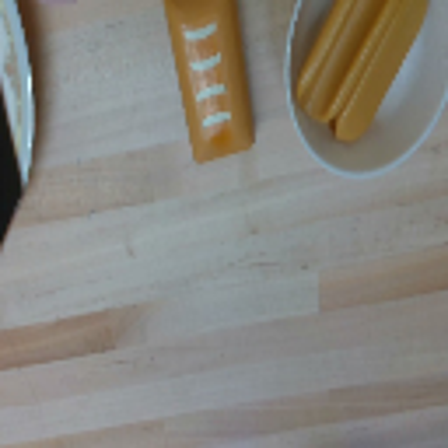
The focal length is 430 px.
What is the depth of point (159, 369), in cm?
39.4
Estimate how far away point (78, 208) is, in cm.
34.3
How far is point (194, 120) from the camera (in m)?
0.300
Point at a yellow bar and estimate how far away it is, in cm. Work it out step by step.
Pixel: (211, 75)
Edges: (180, 81), (246, 70)
Size in the image = √((246 - 180)² + (81 - 70)²) = 67 px
True size ≈ 4.6 cm
Distance from the camera = focal length · true size / size in the image = 430 · 4.6 / 67 = 29.5 cm
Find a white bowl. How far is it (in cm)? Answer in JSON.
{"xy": [407, 110], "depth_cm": 31.4}
